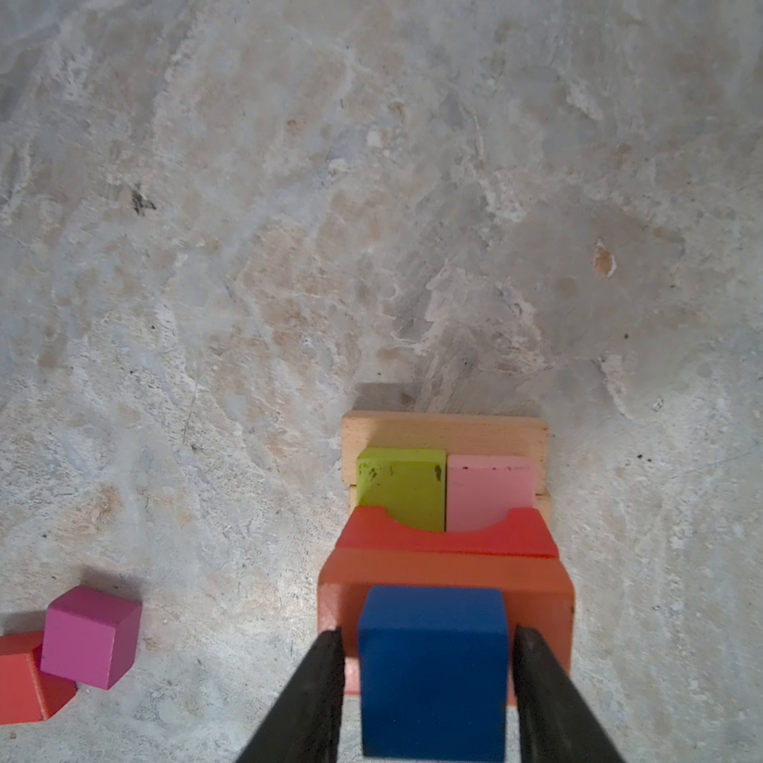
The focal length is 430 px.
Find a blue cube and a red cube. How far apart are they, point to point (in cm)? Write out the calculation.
Blue cube: pixel (434, 634), depth ≈ 8.4 cm
Red cube: pixel (23, 695), depth ≈ 18.1 cm
Gap in the image plane ≈ 18.7 cm
Depth gap = 18.1 − 8.4 = 9.7 cm
Straight-line distance = √(gap in the image plane² + depth gap²) = √(18.7² + 9.7²) = 21.1 cm
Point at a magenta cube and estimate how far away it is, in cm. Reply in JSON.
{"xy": [91, 631], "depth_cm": 17.4}
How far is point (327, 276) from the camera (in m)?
0.164
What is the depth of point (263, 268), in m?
0.165
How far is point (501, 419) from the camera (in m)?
0.159
